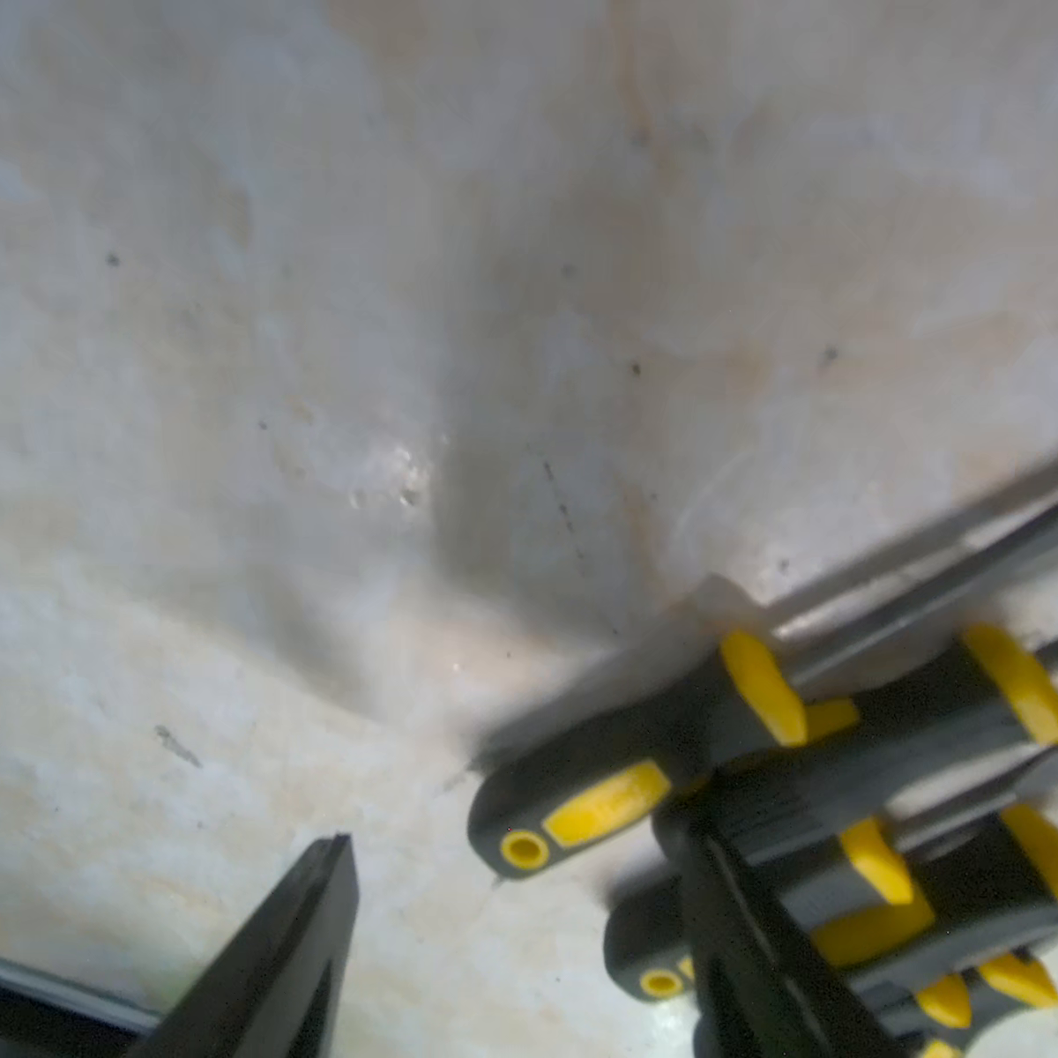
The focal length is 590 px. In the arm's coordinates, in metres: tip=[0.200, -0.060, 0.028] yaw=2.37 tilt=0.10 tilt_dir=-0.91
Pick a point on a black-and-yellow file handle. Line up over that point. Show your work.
Black-and-yellow file handle: at (588, 784)
Going straight down, the gripper lands at: (540, 806)
Gap right in the image ≈ 0.008 m
Gap up in the image ≈ 0.006 m
Image right, in the arm's axes = (cos(yaw), sin(yaw)) = (cos(2.37), sin(2.37)) = (-0.717, 0.697)
Image up, in the arm's axes = (-sin(yaw), cos(yaw)) = (-0.697, -0.717)
Move = gap right * image right + gap up * image up = 0.008 * (-0.717, 0.697) + 0.006 * (-0.697, -0.717) = (-0.010, 0.001) m
New position = tip + move = (0.200, -0.060) + (-0.010, 0.001) = (0.190, -0.059) m
Length of the move = sqrt((-0.010)^2 + 0.001^2) = 0.010 m
Lined up to begin with (within 0.02 m)? 0.010 < 0.02, so yes
